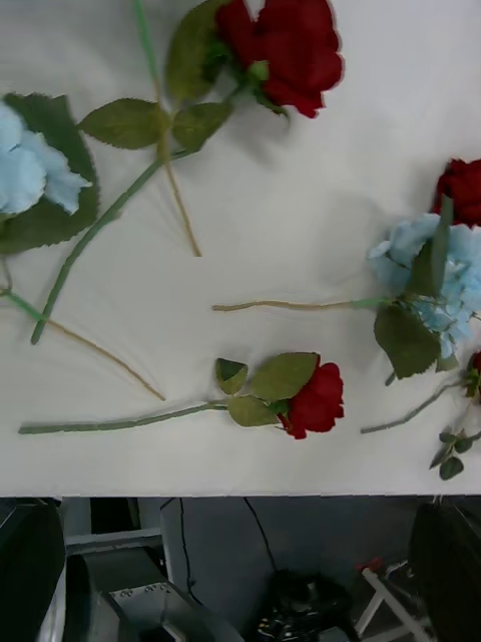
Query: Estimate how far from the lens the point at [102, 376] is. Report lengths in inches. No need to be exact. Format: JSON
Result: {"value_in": 13}
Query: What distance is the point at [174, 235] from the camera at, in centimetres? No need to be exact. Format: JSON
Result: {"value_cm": 32}
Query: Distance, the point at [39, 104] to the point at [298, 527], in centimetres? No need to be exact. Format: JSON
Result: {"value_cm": 210}
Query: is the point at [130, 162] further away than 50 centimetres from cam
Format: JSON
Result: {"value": false}
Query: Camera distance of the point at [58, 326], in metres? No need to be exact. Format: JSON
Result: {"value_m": 0.30}
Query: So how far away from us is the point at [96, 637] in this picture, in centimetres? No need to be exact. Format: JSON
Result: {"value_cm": 49}
